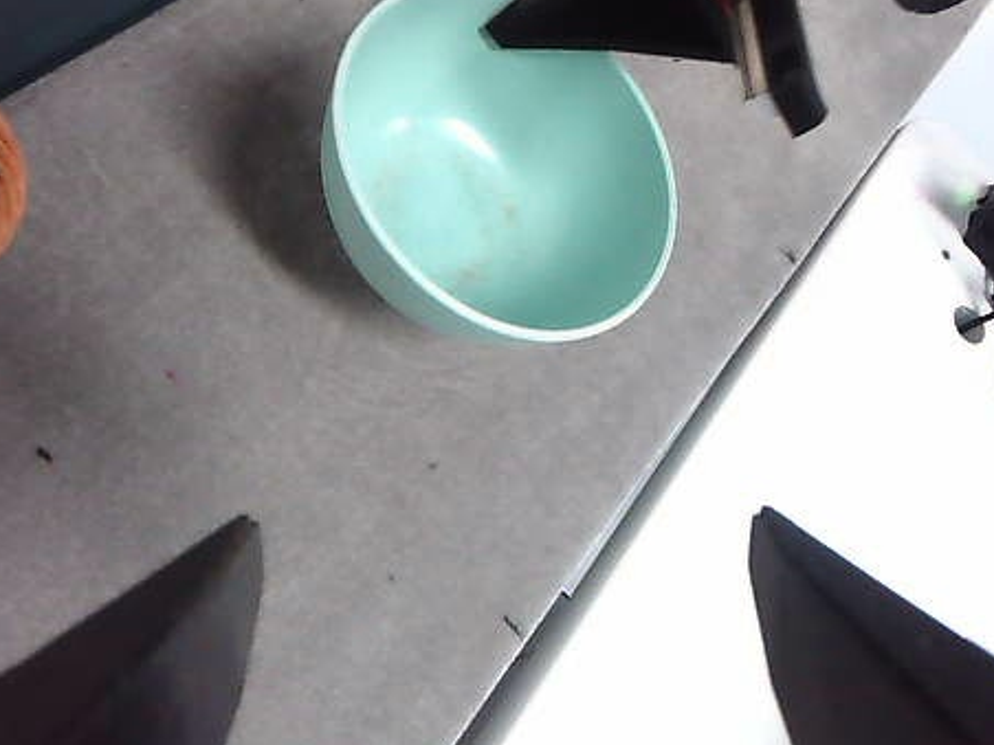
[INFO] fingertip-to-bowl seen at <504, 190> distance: 260 mm.
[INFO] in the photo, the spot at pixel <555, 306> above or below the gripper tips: Above.
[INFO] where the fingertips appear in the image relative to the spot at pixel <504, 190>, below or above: Below.
